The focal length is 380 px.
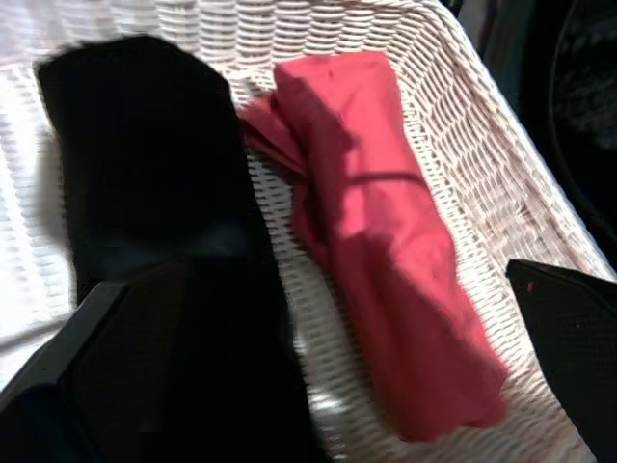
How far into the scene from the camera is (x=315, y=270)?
0.22m

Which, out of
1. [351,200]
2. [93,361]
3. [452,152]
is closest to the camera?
[93,361]

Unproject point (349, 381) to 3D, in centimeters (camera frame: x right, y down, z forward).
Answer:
(2.4, 8.0, 21.0)

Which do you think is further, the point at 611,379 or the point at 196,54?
the point at 196,54

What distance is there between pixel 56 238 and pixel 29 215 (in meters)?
0.02

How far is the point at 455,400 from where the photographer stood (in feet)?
0.64

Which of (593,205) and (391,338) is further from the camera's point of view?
(593,205)

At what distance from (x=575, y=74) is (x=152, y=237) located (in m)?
0.34

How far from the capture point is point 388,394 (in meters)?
0.20

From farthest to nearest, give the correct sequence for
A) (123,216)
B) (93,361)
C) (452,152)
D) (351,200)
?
(452,152) → (351,200) → (123,216) → (93,361)

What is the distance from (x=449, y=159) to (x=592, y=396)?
0.781 ft

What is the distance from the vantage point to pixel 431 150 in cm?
29.7

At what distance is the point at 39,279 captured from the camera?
16.7cm

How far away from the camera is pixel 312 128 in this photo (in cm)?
21.3

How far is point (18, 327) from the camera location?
0.524 ft

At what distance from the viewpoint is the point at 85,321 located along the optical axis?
69 mm

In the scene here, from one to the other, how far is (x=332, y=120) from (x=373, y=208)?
0.183 ft

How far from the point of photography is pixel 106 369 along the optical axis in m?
0.07

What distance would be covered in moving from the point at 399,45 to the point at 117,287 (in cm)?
27.5

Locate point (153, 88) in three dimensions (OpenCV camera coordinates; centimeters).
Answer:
(-6.8, -6.7, 16.5)

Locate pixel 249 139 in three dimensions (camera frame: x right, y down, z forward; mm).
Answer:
(-36, -61, 229)

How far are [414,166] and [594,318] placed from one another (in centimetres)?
16.4
